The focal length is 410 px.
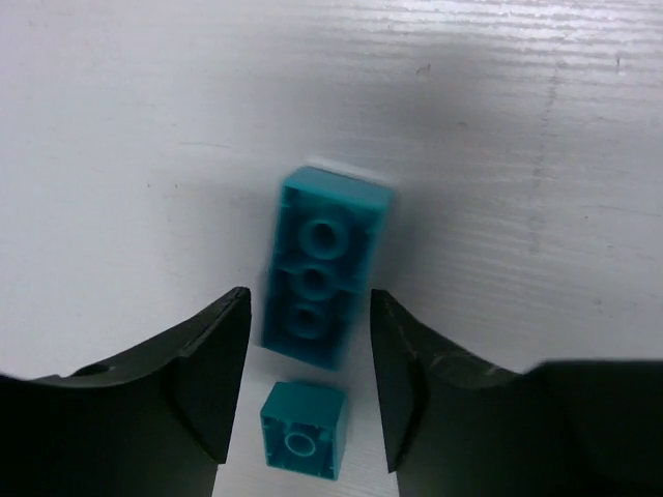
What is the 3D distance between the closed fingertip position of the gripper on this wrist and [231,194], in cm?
4.8

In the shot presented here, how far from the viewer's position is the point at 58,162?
0.549 feet

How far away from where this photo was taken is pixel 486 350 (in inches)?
5.94

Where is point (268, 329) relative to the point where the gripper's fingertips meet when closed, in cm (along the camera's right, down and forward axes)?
(-1.5, 1.2, 0.2)

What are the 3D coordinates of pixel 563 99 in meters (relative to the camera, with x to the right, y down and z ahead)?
(0.067, -0.043, 0.113)

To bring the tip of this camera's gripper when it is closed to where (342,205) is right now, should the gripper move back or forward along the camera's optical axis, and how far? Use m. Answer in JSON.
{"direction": "back", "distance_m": 0.026}

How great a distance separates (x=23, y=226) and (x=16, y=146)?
3.8cm

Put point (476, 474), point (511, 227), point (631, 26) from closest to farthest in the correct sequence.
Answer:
point (476, 474) → point (631, 26) → point (511, 227)

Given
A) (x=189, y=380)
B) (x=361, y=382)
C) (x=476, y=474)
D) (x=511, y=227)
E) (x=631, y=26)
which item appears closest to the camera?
(x=476, y=474)

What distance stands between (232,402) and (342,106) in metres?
0.098

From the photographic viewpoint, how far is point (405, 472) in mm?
85

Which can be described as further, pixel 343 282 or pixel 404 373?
pixel 343 282

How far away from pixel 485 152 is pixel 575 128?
0.025 metres

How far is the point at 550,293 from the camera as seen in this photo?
136mm

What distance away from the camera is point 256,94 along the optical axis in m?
0.135

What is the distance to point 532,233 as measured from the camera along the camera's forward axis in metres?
0.130

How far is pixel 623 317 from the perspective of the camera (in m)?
0.133

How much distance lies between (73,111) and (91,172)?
0.078 feet

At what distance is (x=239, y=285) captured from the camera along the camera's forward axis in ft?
0.552

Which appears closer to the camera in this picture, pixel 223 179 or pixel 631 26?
pixel 631 26

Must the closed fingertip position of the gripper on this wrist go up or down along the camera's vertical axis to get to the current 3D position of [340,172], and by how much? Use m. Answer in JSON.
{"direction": "up", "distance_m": 0.044}

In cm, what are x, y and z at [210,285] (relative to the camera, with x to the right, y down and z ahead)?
(-4.8, 1.4, 17.2)

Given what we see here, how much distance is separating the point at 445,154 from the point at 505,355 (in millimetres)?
78

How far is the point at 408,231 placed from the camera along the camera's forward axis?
140 mm

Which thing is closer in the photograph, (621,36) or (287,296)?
(621,36)

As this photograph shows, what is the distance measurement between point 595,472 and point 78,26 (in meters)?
0.182

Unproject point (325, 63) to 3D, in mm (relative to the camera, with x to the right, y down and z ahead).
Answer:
(1, -59, 126)
